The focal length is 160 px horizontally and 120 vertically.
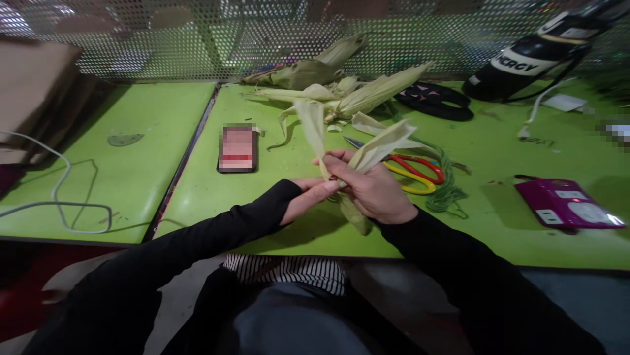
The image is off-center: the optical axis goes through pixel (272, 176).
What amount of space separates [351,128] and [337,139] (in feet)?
0.174

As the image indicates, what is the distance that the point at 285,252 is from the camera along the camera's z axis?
228 mm

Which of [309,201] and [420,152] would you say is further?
[420,152]

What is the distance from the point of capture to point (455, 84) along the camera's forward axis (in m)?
0.449

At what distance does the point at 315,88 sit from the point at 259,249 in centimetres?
42.0

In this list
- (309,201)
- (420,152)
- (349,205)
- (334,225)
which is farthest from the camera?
(420,152)

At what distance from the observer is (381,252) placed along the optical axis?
225mm

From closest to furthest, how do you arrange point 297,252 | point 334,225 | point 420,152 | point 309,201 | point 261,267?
point 309,201 < point 297,252 < point 334,225 < point 420,152 < point 261,267

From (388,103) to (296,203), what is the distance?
1.432 feet

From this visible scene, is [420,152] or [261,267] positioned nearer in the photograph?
[420,152]

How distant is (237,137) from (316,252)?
321mm

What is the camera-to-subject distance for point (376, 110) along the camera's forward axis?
406 millimetres

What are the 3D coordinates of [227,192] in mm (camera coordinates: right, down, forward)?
(-83, 39, 289)

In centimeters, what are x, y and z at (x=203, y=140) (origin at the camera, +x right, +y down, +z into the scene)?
(-16.3, -11.2, 36.9)

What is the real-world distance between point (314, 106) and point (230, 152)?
0.741 ft

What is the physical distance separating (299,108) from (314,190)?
109 mm

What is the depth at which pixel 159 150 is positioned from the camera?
35.1cm

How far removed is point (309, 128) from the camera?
157mm

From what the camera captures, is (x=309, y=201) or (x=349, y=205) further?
(x=349, y=205)

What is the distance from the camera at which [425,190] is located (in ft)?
0.912

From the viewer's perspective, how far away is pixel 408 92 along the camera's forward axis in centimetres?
43.0

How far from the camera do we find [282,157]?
333mm

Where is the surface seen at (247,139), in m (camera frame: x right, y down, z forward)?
(-0.056, -0.110, 0.347)
